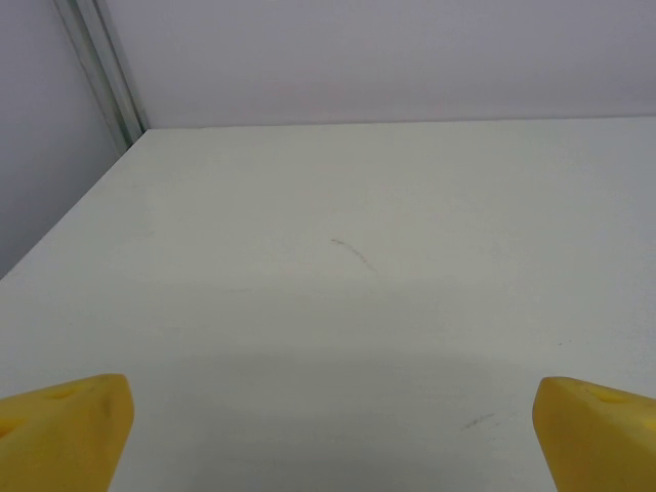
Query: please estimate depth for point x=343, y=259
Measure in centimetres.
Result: 26.3 cm
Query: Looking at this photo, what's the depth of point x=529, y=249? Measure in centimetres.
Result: 25.9 cm
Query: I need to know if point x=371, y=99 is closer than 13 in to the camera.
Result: No
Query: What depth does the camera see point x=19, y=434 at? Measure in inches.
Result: 2.5 in
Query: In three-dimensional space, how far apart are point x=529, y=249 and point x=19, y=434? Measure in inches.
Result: 10.6 in
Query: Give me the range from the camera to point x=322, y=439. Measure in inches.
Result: 6.9 in
